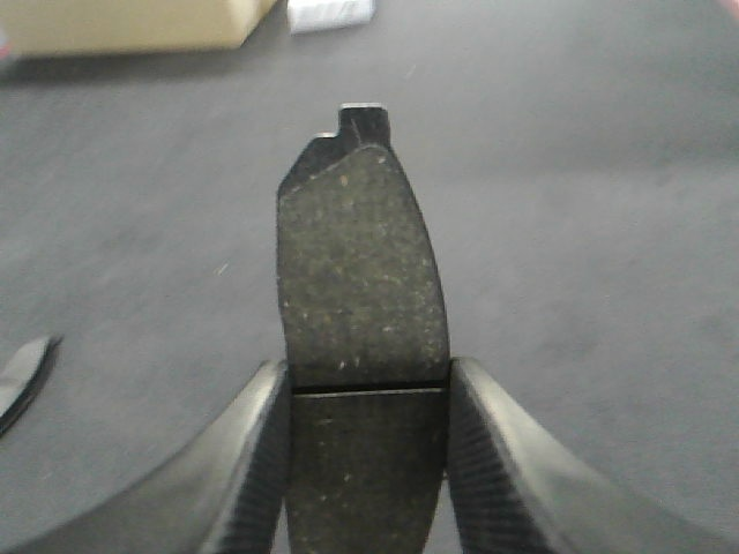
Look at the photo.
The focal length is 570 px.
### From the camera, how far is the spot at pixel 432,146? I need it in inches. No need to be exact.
About 26 inches.

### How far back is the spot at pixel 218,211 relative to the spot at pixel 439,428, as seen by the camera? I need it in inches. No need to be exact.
About 20 inches.

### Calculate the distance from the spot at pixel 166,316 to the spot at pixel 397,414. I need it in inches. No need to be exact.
About 17 inches.

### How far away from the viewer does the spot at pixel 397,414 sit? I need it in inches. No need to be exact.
About 5 inches.

